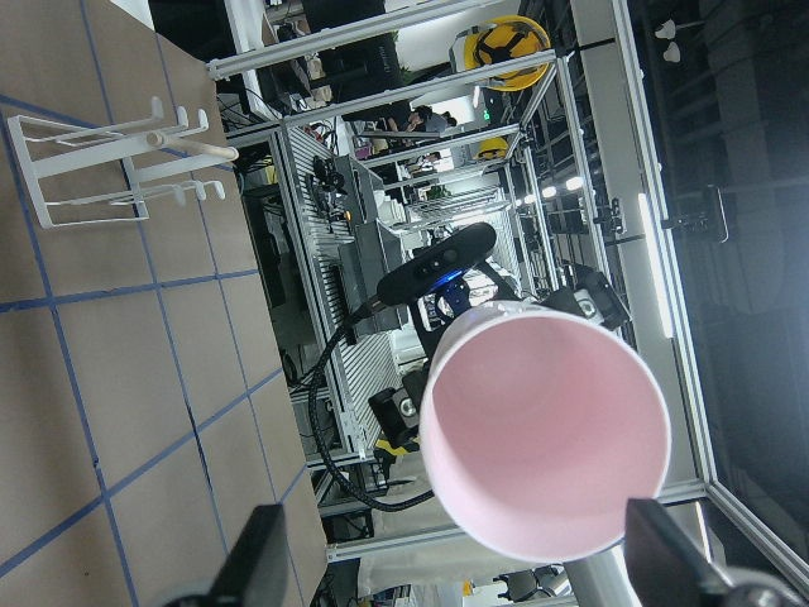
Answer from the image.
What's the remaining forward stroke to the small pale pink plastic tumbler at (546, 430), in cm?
13.2 cm
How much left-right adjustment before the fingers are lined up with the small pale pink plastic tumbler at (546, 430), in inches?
right: 2.2 in
